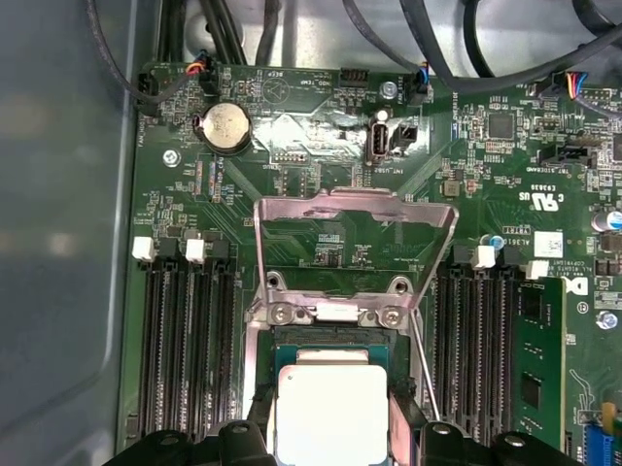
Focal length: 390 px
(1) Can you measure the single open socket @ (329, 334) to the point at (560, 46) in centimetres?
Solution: about 18.2cm
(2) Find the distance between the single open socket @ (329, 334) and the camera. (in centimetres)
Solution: about 15.8cm
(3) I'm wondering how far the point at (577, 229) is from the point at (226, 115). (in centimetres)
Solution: about 16.5cm
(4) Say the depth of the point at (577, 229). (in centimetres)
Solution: about 17.2cm
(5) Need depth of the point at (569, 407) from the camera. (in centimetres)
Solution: about 16.9cm
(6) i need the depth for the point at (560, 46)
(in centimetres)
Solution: about 19.1cm
